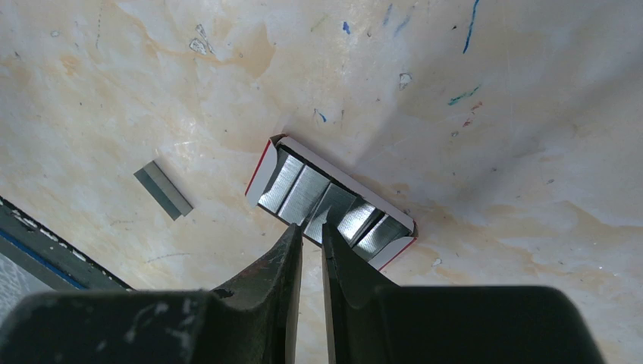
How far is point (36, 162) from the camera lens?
24.0 centimetres

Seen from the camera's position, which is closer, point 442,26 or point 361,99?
point 442,26

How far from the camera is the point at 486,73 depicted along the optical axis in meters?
0.100

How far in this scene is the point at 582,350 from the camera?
0.101 ft

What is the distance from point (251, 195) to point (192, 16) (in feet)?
0.255

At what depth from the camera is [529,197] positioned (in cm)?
11.7

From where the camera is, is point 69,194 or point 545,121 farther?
point 69,194

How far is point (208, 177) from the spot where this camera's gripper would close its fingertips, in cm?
6.7

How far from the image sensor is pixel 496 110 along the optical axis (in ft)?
0.344

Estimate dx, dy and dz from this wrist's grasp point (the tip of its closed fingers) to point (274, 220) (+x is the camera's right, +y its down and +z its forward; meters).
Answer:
(-0.021, -0.001, 0.026)

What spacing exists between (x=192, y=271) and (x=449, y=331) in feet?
0.793

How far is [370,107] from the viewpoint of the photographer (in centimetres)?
12.0

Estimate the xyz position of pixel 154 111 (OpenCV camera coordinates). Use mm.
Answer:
(-84, -37, 163)

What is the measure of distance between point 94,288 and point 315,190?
0.326 meters

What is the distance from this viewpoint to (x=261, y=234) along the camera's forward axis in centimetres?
18.7

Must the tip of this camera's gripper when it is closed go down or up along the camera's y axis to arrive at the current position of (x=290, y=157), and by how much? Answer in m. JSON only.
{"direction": "up", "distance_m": 0.032}

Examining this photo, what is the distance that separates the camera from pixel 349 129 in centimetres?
12.8

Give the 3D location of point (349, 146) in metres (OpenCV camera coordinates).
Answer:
(0.011, -0.015, 0.132)

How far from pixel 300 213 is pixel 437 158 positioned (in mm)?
65

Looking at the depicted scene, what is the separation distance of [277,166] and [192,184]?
7.1 cm

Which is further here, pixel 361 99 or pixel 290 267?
pixel 361 99

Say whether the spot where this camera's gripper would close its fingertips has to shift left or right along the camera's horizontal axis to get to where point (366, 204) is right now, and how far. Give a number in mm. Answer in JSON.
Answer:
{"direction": "right", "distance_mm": 23}

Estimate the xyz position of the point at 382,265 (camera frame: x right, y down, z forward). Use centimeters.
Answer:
(2.8, 3.8, 15.3)

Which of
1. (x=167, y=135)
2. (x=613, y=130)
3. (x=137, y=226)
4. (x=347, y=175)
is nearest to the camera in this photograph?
(x=613, y=130)

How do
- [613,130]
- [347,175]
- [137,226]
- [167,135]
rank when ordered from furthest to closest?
[137,226], [167,135], [347,175], [613,130]

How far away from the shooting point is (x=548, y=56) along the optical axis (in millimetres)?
92

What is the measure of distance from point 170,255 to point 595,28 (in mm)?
258
